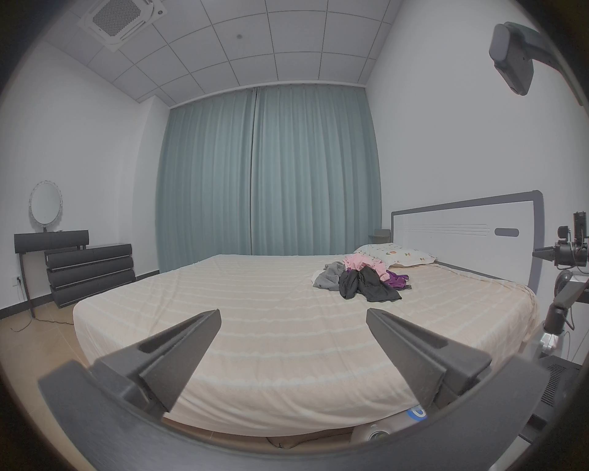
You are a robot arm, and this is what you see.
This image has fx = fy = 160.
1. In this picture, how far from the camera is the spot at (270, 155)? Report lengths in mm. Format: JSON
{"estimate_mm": 1923}
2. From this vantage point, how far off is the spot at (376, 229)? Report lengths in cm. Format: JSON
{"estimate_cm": 194.2}
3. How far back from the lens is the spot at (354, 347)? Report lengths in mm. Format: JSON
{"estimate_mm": 328}
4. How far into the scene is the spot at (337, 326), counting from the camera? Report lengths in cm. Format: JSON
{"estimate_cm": 42.4}
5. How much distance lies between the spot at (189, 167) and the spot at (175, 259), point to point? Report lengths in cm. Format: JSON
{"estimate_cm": 138.6}
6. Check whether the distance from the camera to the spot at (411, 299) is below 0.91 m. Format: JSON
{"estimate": true}
